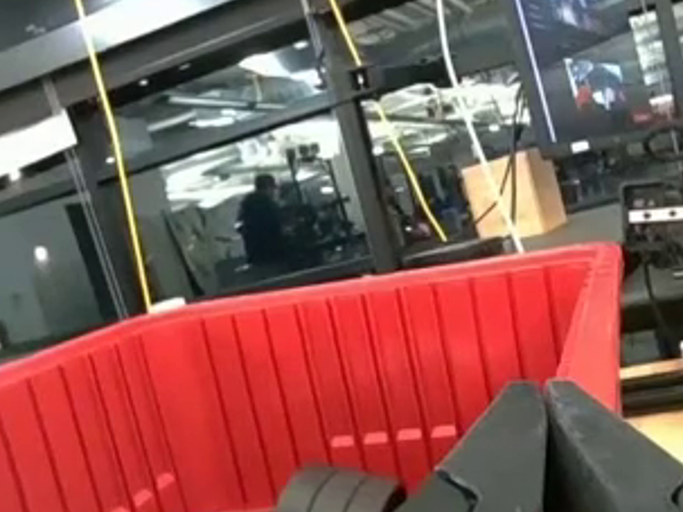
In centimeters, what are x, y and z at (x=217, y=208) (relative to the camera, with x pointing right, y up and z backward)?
(-70.7, 27.6, -454.9)

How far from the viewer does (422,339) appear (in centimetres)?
62.9

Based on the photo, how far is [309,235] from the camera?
4.321 meters

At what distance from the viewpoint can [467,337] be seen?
61.3 centimetres

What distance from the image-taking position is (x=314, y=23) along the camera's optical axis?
357.5 centimetres

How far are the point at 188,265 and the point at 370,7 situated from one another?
2034mm

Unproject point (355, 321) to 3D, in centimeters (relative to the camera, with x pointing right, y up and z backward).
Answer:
(1.4, -5.8, -65.1)

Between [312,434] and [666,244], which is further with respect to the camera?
[312,434]

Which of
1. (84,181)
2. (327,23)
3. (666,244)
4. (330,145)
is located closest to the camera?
(666,244)

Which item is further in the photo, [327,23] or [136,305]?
[136,305]

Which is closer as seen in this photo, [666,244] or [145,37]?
[666,244]

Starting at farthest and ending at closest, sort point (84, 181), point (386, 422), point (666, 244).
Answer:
point (84, 181), point (386, 422), point (666, 244)

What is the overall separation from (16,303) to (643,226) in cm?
523.6

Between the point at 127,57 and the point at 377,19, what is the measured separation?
4.636 ft

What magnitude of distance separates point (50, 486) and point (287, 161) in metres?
3.819

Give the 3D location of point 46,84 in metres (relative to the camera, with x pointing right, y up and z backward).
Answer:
(-1.678, 0.991, -4.643)

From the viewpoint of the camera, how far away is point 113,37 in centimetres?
395.9

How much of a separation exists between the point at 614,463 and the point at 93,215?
16.297 ft

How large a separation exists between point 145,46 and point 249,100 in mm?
583

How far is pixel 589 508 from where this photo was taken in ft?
0.232

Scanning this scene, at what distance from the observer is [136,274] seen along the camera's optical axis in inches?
188.06

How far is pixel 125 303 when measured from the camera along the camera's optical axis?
189.09 inches

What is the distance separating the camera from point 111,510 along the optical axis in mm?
618
